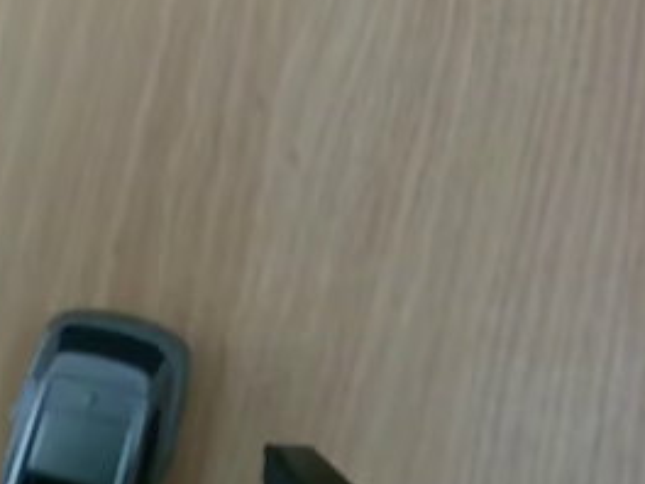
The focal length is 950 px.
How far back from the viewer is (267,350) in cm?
17.1

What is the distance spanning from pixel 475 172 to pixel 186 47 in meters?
0.06

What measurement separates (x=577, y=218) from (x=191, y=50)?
7.9 centimetres

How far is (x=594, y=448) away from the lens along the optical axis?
0.18 meters

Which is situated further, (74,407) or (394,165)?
(394,165)

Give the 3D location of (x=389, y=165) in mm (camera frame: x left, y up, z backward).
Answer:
(-12, 14, -181)

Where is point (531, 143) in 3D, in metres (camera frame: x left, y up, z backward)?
(-0.038, 0.019, -0.186)

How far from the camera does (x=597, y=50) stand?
0.19m

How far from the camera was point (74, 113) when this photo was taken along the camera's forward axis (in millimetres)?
174

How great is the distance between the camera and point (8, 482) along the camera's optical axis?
0.14 m

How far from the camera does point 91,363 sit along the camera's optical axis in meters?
0.15

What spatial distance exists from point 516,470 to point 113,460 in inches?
2.88

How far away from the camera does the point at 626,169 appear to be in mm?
188

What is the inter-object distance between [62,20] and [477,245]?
0.292ft

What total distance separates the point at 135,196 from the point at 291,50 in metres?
0.04

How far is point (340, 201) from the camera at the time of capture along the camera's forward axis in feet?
0.59

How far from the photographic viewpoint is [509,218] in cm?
18.3

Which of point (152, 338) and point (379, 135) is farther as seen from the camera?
point (379, 135)

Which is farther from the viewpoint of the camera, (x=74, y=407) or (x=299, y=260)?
(x=299, y=260)

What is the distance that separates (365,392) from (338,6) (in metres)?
0.07

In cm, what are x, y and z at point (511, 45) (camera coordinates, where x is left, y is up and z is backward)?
(-3.6, 3.8, -18.9)
